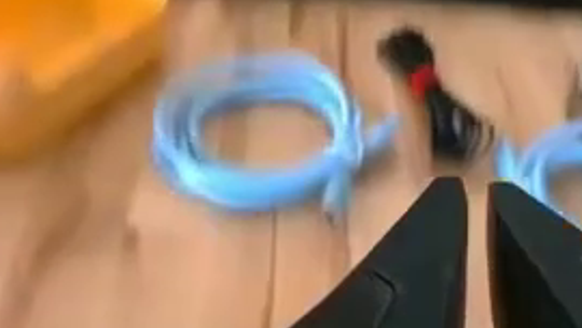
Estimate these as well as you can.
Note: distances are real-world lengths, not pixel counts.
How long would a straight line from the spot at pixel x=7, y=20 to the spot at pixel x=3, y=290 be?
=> Around 0.260 m.
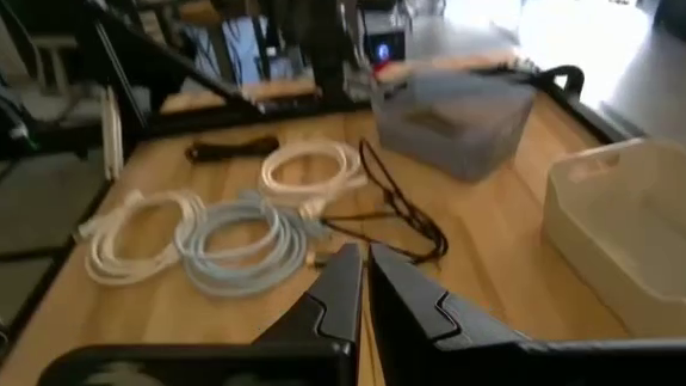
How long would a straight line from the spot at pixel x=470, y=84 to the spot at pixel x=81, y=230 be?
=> Around 0.561 m.
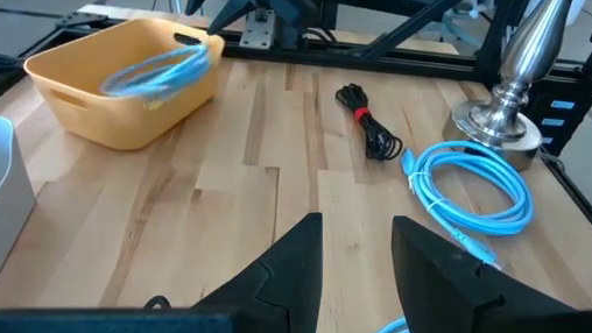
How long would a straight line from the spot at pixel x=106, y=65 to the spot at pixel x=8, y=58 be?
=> Around 0.129 m.
